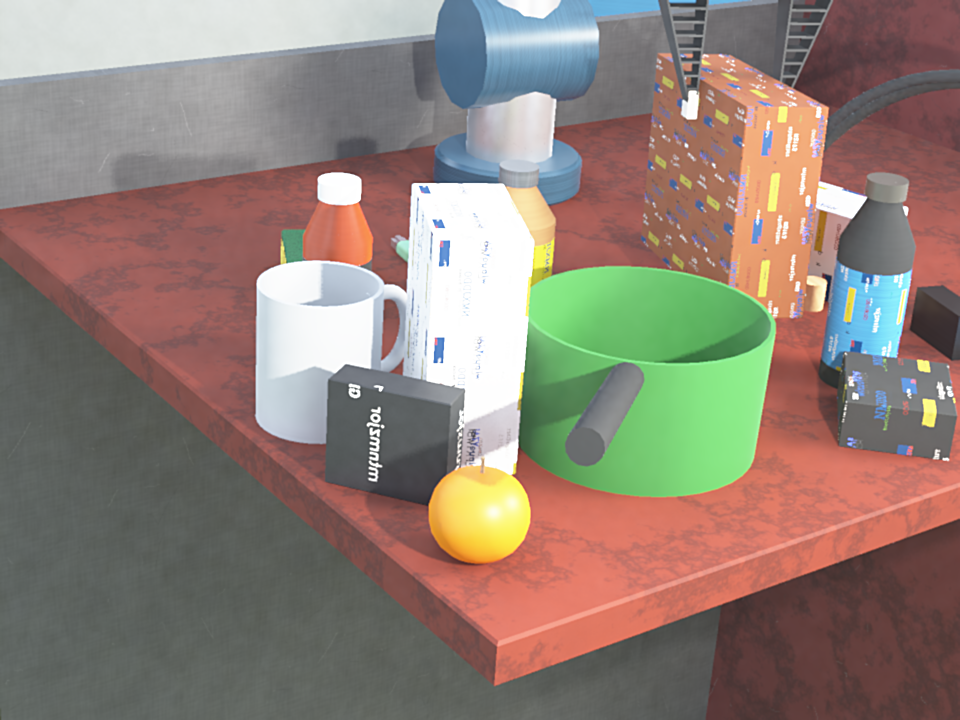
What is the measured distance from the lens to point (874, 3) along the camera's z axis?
194.9 cm

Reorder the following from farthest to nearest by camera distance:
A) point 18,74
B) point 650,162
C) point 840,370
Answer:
point 18,74 > point 650,162 > point 840,370

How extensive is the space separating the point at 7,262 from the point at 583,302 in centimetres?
55.0

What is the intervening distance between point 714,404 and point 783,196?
0.717 ft

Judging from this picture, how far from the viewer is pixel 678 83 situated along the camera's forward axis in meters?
1.372

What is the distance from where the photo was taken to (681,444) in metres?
1.115

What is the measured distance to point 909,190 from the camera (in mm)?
1756

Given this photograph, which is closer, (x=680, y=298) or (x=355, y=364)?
(x=355, y=364)

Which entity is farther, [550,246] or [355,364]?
[550,246]

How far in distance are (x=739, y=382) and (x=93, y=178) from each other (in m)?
0.722

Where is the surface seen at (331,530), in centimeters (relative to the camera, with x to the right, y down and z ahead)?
(-9.4, 10.8, 110.0)

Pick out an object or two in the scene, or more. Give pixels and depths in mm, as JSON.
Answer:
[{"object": "mug", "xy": [316, 340], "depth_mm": 1137}]

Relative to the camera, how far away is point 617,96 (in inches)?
75.55

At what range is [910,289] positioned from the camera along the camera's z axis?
1502mm

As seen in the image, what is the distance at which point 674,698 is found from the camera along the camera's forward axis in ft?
7.840

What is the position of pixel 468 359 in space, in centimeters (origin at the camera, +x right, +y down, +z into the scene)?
(-0.7, 0.0, 110.5)

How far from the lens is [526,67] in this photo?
5.206 ft

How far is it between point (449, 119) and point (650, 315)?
0.605 meters
